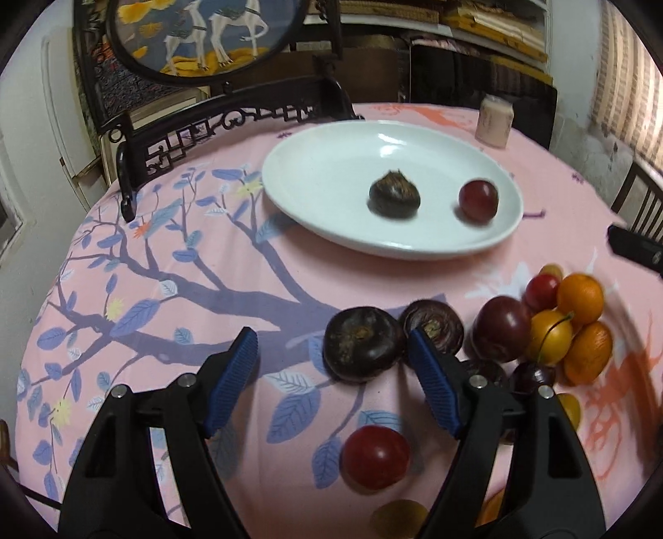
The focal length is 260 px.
pixel (227, 255) observed depth (inches) = 8
distance from camera to pixel (386, 477) (inches) = 3
pixel (477, 348) camera distance (inches) = 5
Euclidean pixel (437, 251)–pixel (394, 177) (inches) = 3
pixel (264, 144) z distance from camera (inches) = 14
pixel (437, 251) distance from viewpoint (inches) = 6
